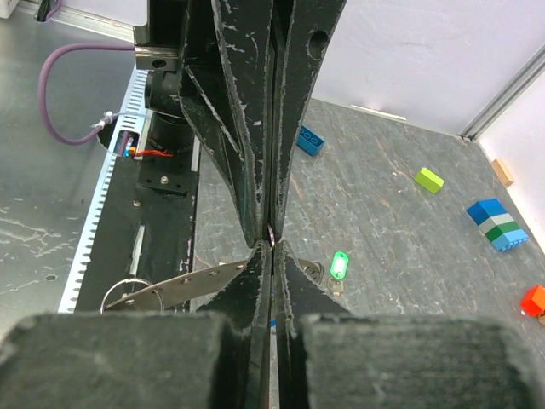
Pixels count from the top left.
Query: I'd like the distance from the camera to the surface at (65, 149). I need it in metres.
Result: Estimated at 0.499m.
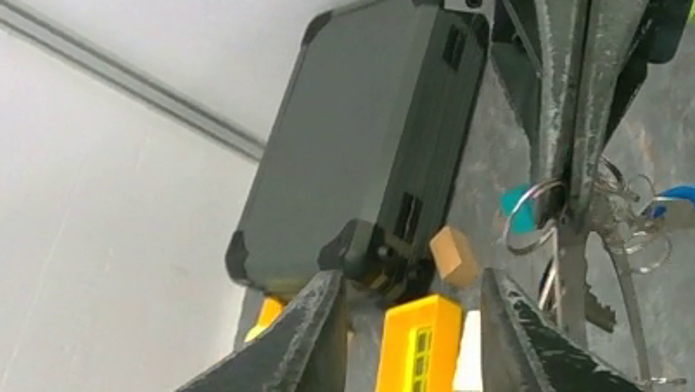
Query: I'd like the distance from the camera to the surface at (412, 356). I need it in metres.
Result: Estimated at 0.647m.
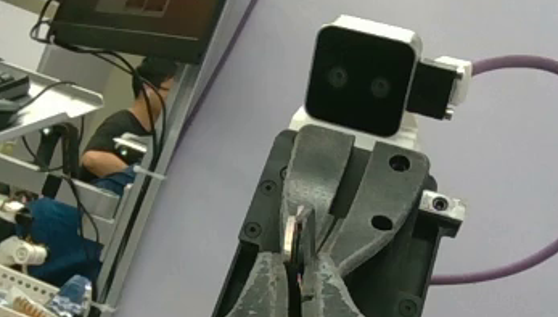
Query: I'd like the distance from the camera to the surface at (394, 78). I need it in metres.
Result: Estimated at 0.280m.
